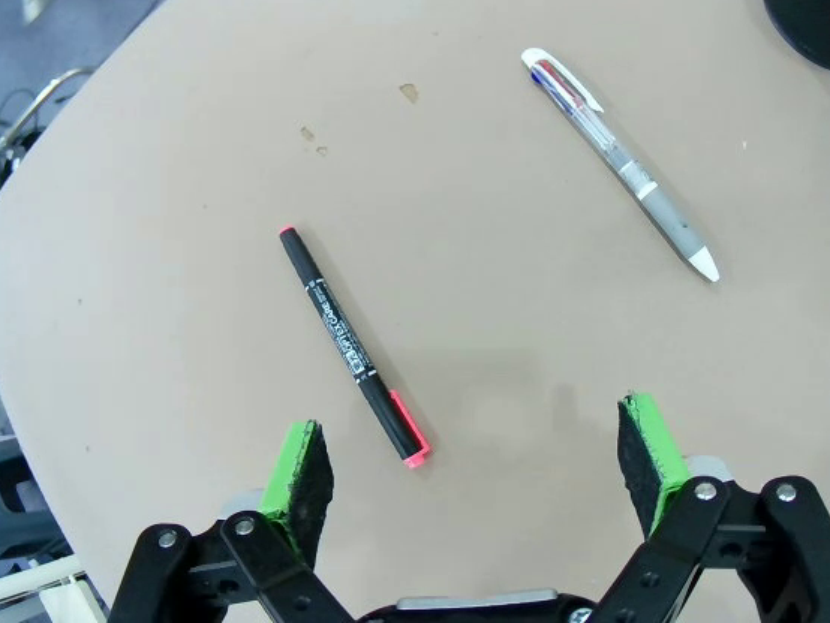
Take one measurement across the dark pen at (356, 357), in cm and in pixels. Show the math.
Actual size ≈ 13.0 cm
Opposite edges: (280, 234), (422, 464)
Size in pixels = √((422 − 280)² + (464 − 234)²) = 270 px
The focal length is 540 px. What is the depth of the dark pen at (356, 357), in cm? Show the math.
Depth = focal length × actual size / size in pixels = 540 × 13.0 / 270 = 26.0 cm
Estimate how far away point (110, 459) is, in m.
0.278
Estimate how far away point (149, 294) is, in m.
0.283
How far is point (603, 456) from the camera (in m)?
0.232
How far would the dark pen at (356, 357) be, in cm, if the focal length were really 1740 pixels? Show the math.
Depth = focal length × actual size / size in pixels = 1740 × 13.0 / 270 = 83.8 cm
